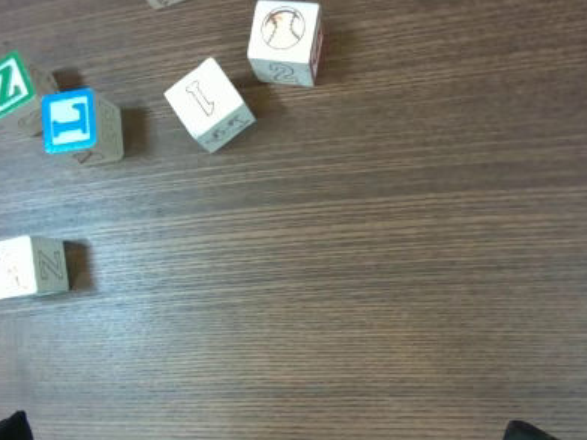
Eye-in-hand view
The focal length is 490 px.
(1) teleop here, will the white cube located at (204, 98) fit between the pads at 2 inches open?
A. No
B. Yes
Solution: B.
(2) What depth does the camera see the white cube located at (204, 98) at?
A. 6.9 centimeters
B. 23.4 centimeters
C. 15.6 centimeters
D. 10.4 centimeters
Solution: B.
